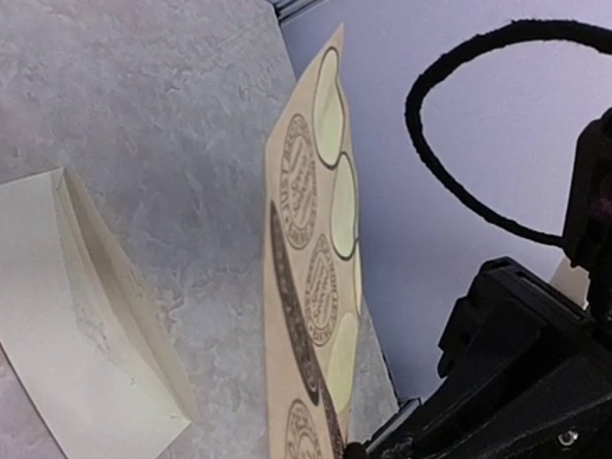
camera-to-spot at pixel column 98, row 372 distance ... 313 millimetres
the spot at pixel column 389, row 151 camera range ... 787 millimetres
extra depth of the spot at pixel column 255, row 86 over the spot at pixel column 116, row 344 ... 318 millimetres
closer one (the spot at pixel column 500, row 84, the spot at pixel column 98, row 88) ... The spot at pixel column 98, row 88
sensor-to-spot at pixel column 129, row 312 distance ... 357 millimetres
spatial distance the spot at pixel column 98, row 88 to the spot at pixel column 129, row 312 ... 198 millimetres
